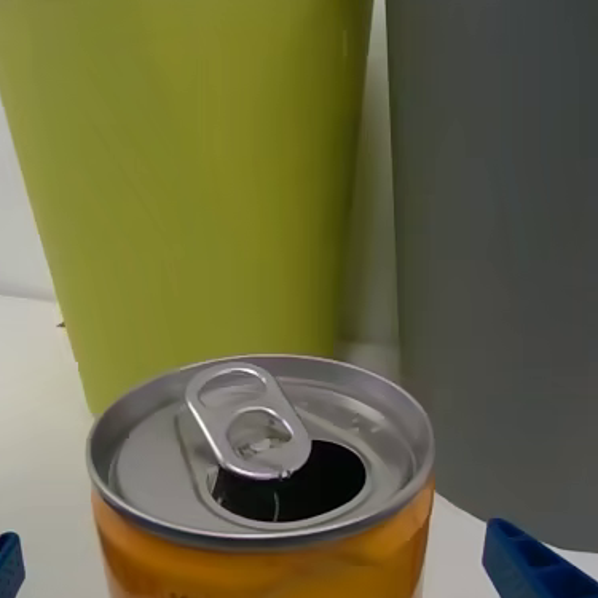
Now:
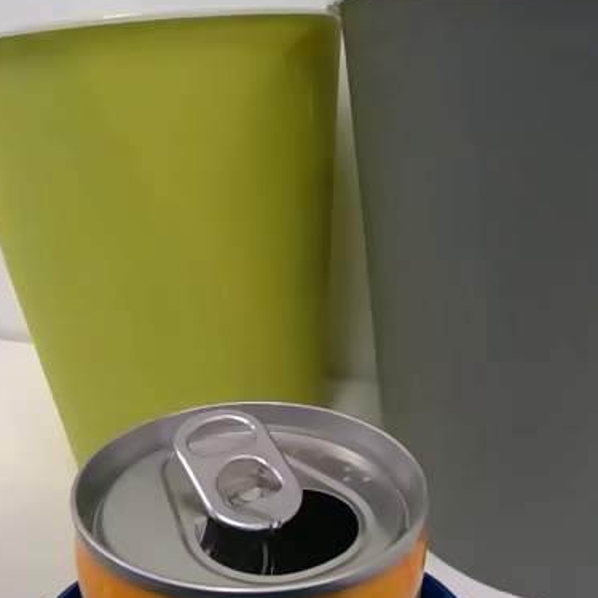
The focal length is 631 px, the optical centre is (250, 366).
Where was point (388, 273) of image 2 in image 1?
[415, 210]
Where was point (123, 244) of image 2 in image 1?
[151, 175]
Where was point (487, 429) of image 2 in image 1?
[507, 366]
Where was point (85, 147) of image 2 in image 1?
[119, 72]
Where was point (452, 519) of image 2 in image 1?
[465, 461]
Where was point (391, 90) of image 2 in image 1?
[431, 16]
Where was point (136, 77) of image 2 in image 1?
[174, 0]
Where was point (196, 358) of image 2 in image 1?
[217, 296]
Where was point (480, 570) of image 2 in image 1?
[491, 512]
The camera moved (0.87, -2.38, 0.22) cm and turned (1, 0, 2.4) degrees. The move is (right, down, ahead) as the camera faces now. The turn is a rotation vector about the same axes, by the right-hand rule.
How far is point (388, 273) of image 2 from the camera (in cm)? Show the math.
Same point in image 1: (415, 210)
Lens distortion: small
Without the rotation = (415, 210) rotated by (-1, 0, -2.4) degrees = (408, 215)
Parallax in y = 215 − 273 = -58 px
Pixels from centre = 215 − 366 = -151 px
Depth = (focal length × move down − pixels from centre × move ahead) / parallax = (631 × (-2.38) − (-151) × 0.22) / (-58) = (-1501.78 − (-33.22)) / (-58) = -1468.56 / (-58) = 25.3 cm
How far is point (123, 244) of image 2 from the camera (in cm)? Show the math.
Same point in image 1: (151, 175)
Lens distortion: small
Without the rotation = (151, 175) rotated by (-1, 0, -2.4) degrees = (144, 191)
Parallax in y = 191 − 244 = -53 px
Pixels from centre = 191 − 366 = -175 px
Depth = (focal length × move down − pixels from centre × move ahead) / parallax = (631 × (-2.38) − (-175) × 0.22) / (-53) = (-1501.78 − (-38.5)) / (-53) = -1463.28 / (-53) = 27.6 cm
